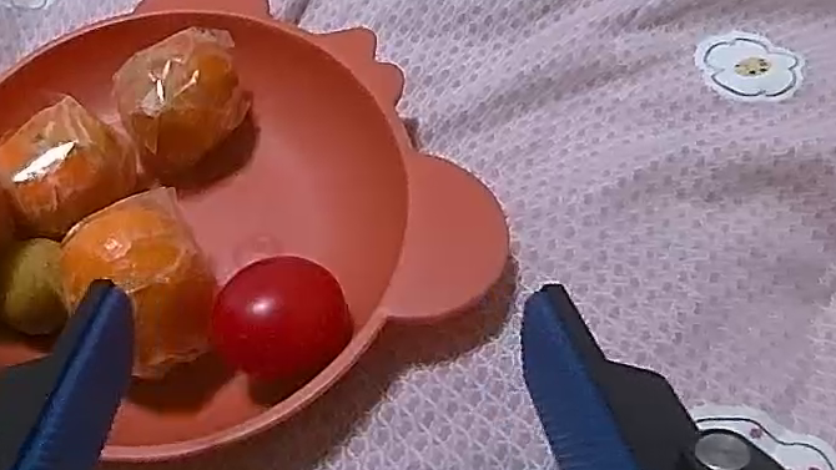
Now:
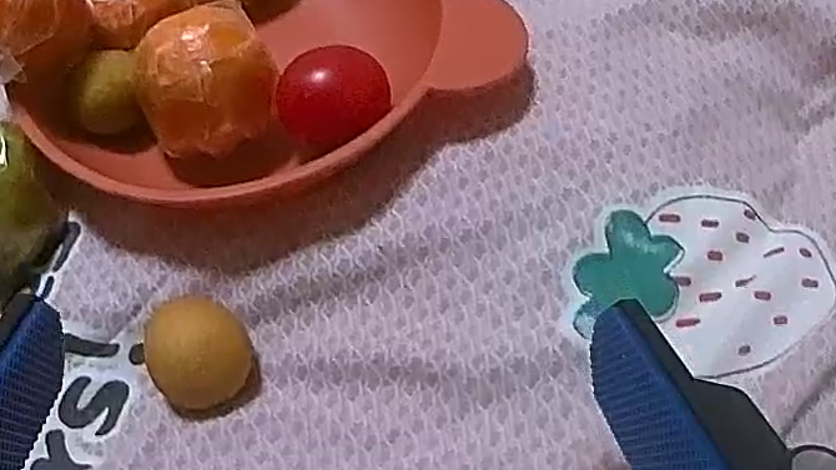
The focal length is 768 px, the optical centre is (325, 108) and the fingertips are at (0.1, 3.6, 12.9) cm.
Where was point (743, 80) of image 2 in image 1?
[759, 255]
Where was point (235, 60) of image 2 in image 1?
[163, 287]
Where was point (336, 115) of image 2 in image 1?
[282, 354]
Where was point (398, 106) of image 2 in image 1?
[354, 341]
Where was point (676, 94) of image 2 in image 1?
[682, 285]
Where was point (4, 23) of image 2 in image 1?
out of view
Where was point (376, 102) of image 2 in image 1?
[328, 334]
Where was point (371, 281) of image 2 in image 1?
out of view
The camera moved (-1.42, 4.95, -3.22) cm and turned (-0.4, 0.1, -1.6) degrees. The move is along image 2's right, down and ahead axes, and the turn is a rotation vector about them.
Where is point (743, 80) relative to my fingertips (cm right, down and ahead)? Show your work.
In image 1: (759, 255)
Lens distortion: too large to triangulate
Depth ≈ 21.0 cm
Right of the camera ≈ 12.8 cm
Down from the camera ≈ -0.9 cm
From the fingertips = (right, down, depth) − fingertips = (12.8, -0.9, 21.0) − (0.1, 3.6, 12.9) = (12.7, -4.5, 8.1) cm
Between the fingers? no
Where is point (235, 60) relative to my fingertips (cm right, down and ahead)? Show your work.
In image 1: (163, 287)
Lens distortion: small
With the camera's turn undone = (163, 287) rotated by (0.4, -0.1, 1.6) degrees = (157, 277)
Parallax in y = 277 − 60 = 217 px
Pixels from centre = 277 − 108 = 169 px
Depth = (focal length × move down − pixels from centre × move ahead) ÷ parallax = (768 × 4.95 − 169 × (-3.22)) ÷ 217 = (3801.6 − (-544.18)) ÷ 217 = 4345.78 ÷ 217 = 20.0 cm
Right of the camera = (x − centre x) × depth ÷ focal length = (235 − 325) × 20.0 ÷ 768 = -2.3 cm
Down from the camera = (y − centre y) × depth ÷ focal length = (60 − 108) × 20.0 ÷ 768 = -1.2 cm
From the fingertips = (right, down, depth) − fingertips = (-2.3, -1.2, 20.0) − (0.1, 3.6, 12.9) = (-2.4, -4.8, 7.1) cm
Between the fingers? no
